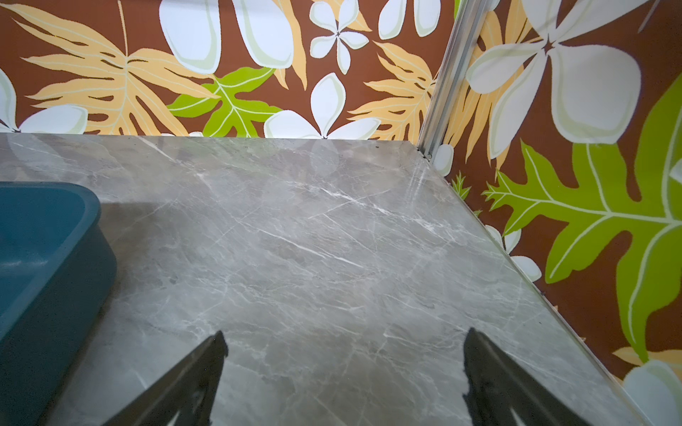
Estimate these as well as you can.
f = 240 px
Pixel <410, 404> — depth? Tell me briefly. 16.9 cm or so.
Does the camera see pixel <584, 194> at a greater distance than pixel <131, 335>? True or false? True
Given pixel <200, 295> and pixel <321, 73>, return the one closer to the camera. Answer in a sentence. Pixel <200, 295> is closer to the camera.
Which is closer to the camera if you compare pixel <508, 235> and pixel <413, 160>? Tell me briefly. Closer: pixel <508, 235>
